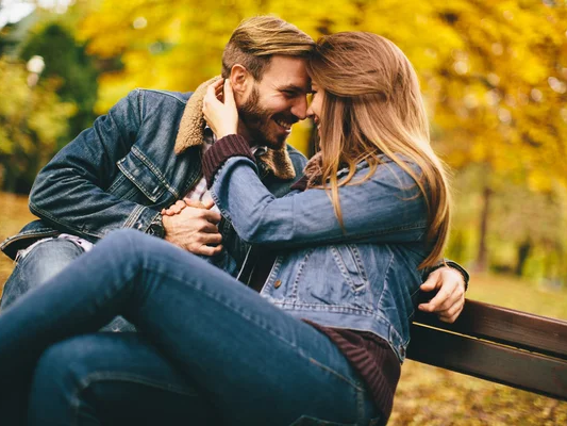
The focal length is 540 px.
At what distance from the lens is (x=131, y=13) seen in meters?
5.46

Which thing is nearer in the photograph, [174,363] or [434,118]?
[174,363]

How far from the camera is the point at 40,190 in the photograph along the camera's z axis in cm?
245

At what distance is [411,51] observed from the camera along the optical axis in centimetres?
487

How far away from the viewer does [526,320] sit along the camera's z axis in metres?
2.21

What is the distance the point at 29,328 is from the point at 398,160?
51.1 inches

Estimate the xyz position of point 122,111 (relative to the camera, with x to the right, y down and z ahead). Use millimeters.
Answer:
(-789, -499, 2653)

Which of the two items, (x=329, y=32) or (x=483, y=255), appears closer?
(x=329, y=32)

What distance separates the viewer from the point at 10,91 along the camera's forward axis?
12398 millimetres

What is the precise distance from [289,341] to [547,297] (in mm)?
14225

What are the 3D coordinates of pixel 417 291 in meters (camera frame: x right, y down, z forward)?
(0.53, 0.31, 2.13)

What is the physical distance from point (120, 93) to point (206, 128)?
783cm

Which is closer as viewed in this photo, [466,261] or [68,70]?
[68,70]

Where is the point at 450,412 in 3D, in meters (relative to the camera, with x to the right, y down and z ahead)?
(1.41, 1.69, 4.59)

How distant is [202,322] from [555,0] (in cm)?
536

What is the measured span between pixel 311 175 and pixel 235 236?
2.00 ft

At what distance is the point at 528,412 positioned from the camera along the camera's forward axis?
4.51 meters

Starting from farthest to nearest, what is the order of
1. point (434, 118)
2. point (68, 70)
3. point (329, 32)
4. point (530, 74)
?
1. point (68, 70)
2. point (434, 118)
3. point (530, 74)
4. point (329, 32)

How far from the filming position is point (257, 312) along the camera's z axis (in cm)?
157

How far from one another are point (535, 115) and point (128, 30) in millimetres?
4745

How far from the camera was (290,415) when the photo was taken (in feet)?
5.13

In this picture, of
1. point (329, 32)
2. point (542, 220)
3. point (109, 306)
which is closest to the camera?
point (109, 306)

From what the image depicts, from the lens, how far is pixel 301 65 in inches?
110
